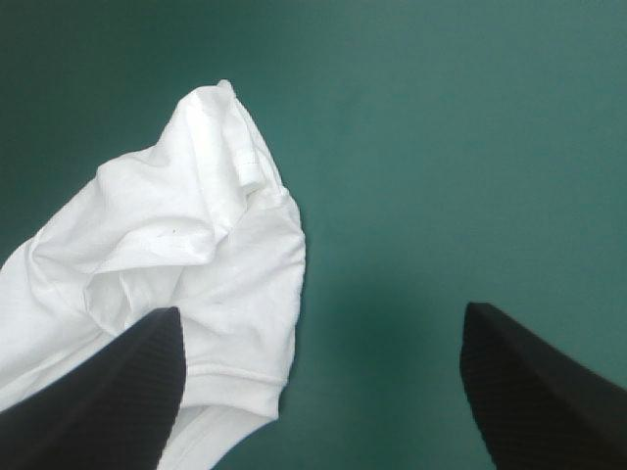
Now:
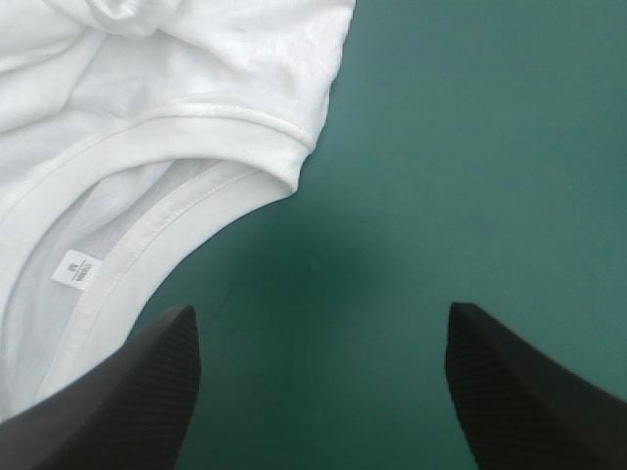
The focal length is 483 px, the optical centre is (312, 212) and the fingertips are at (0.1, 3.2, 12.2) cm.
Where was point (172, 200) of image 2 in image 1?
[186, 435]
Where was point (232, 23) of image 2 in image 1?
[212, 300]
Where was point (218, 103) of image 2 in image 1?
[207, 363]
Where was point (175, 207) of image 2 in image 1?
[187, 443]
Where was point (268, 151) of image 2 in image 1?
[248, 396]
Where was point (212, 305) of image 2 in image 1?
out of view
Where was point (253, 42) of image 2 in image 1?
[230, 309]
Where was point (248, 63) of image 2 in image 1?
[226, 327]
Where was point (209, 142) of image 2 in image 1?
[204, 393]
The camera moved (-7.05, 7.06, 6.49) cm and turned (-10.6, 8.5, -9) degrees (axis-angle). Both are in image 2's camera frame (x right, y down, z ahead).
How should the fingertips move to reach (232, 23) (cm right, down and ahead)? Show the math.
In image 1: (212, 300)
Lens distortion: small
Without the rotation = (212, 300) rotated by (10.6, -8.5, 9) degrees = (130, 189)
Shift in y = 189 − 23 = 166 px
Pixels from centre = 189 − 212 = -23 px
Depth = (focal length × move down − pixels from centre × move ahead) / shift = (483 × 7.06 − (-23) × 6.49) / 166 = (3409.98 − (-149.27)) / 166 = 3559.25 / 166 = 21.4 cm
Right of the camera = (x − centre x) × depth / focal length = (232 − 312) × 21.4 / 483 = -3.5 cm
Down from the camera = (y − centre y) × depth / focal length = (23 − 212) × 21.4 / 483 = -8.4 cm
Offset = (right, down, depth) − fingertips = (-3.5, -8.4, 21.4) − (0.1, 3.2, 12.2) = (-3.6, -11.6, 9.2) cm
Between the fingers? no
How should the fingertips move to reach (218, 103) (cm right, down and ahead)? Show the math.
In image 1: (207, 363)
Lens distortion: small
Without the rotation = (207, 363) rotated by (10.6, -8.5, 9) degrees = (118, 250)
Shift in y = 250 − 103 = 147 px
Pixels from centre = 250 − 212 = 38 px
Depth = (focal length × move down − pixels from centre × move ahead) / shift = (483 × 7.06 − 38 × 6.49) / 147 = (3409.98 − 246.62) / 147 = 3163.36 / 147 = 21.5 cm
Right of the camera = (x − centre x) × depth / focal length = (218 − 312) × 21.5 / 483 = -4.2 cm
Down from the camera = (y − centre y) × depth / focal length = (103 − 212) × 21.5 / 483 = -4.9 cm
Offset = (right, down, depth) − fingertips = (-4.2, -4.9, 21.5) − (0.1, 3.2, 12.2) = (-4.3, -8.1, 9.3) cm
Between the fingers? no
